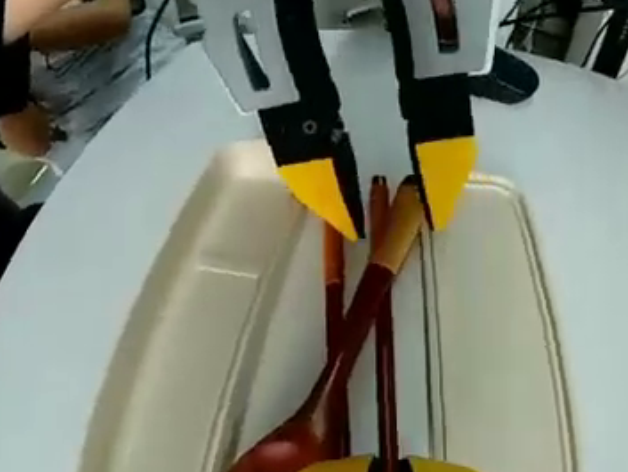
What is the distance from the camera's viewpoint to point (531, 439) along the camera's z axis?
0.105 metres

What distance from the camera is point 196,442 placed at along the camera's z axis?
0.405 ft

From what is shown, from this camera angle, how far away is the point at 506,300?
14.3 centimetres

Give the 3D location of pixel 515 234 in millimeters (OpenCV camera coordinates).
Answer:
(97, -3, 164)

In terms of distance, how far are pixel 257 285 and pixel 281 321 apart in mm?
21

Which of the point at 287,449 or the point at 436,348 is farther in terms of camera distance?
the point at 436,348

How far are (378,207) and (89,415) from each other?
15.9 cm

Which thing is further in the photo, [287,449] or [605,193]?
[605,193]

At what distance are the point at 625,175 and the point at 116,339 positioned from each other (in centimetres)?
31.2

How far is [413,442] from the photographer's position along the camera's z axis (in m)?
0.113

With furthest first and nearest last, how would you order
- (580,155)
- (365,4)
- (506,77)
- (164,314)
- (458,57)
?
1. (365,4)
2. (506,77)
3. (580,155)
4. (164,314)
5. (458,57)

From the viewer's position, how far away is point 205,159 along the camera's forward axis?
0.229 meters

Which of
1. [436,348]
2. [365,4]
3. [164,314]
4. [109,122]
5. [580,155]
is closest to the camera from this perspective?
[436,348]

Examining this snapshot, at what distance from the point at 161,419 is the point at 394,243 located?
123mm

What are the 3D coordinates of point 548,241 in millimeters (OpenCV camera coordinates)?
(114, 0, 159)

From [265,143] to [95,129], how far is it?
615 mm

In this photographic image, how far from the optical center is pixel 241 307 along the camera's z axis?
0.518 ft

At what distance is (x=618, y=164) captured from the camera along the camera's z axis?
19.1cm

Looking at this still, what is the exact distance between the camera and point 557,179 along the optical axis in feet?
0.608

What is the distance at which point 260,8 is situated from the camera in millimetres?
101

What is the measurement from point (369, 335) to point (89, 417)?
0.411 ft

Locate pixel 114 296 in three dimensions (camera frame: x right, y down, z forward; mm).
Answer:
(-104, 27, 173)

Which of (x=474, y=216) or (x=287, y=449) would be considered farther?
(x=474, y=216)
